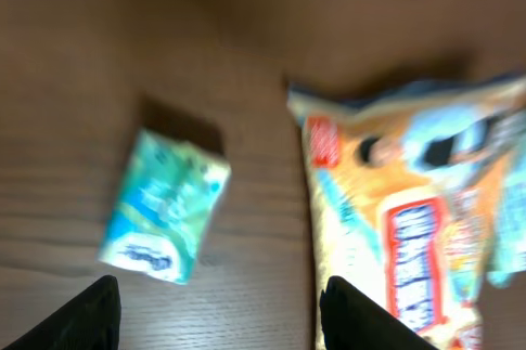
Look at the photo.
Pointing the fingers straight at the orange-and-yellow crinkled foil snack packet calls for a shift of 10.0cm right and 0.1cm up.
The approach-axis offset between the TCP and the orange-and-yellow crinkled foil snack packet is 10.1cm.
